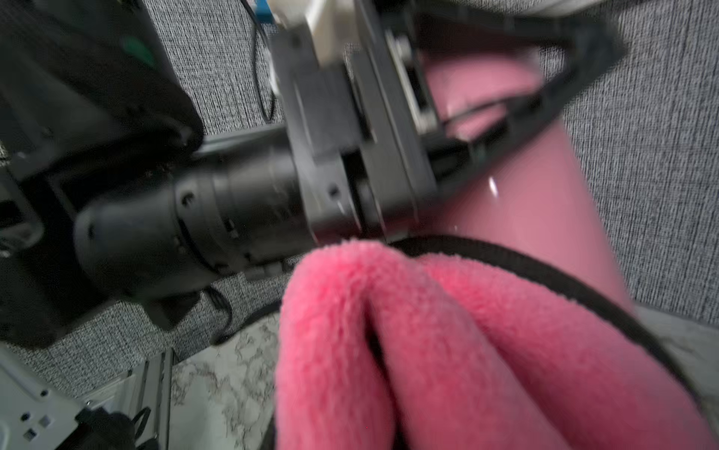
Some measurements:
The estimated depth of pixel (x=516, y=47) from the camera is 7.5 centimetres.
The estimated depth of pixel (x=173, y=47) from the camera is 47.8 centimetres.
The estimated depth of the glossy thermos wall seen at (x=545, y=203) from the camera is 7.4 centimetres.
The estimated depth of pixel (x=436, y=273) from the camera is 6.9 centimetres.
